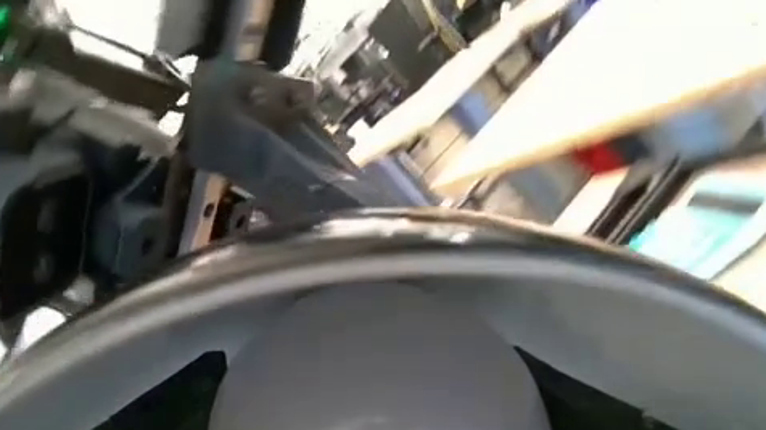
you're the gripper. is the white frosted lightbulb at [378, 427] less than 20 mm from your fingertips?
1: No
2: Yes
1
